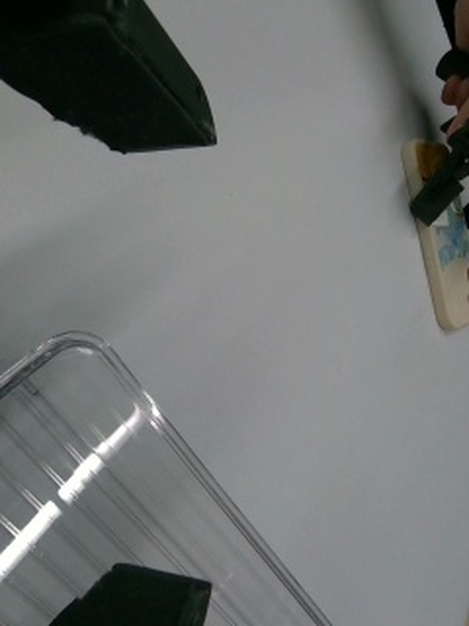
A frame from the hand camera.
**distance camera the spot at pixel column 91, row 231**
0.180 metres

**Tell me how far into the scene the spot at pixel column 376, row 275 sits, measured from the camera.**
0.313 metres

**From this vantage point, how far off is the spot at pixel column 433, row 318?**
0.357 metres

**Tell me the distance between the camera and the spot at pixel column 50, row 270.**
0.168 metres

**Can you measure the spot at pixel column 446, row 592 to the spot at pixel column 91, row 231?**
0.347 metres

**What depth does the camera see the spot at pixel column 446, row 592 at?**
0.309 metres

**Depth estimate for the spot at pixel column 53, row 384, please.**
0.162 metres

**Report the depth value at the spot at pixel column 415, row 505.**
0.301 metres

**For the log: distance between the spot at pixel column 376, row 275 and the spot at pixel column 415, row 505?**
0.168 metres

